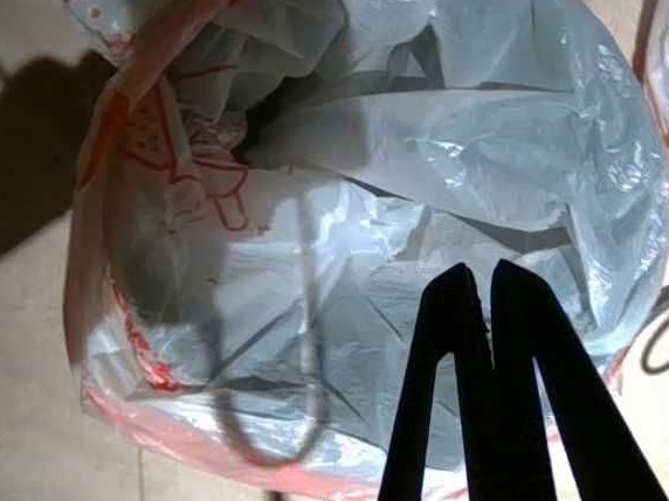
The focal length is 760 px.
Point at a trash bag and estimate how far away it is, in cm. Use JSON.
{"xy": [372, 116], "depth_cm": 37.3}
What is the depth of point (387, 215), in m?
0.404
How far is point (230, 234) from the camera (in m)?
0.369
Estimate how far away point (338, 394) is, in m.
0.382
